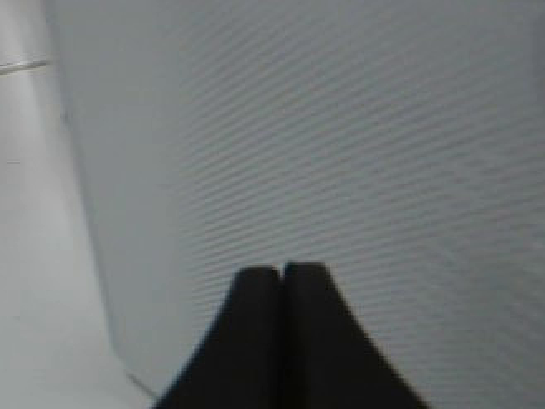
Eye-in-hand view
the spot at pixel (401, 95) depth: 0.152 meters
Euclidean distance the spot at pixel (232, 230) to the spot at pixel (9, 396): 0.162 meters
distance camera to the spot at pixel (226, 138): 0.201 meters
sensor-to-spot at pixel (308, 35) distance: 0.160 meters
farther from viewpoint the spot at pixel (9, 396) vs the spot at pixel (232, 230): the spot at pixel (9, 396)
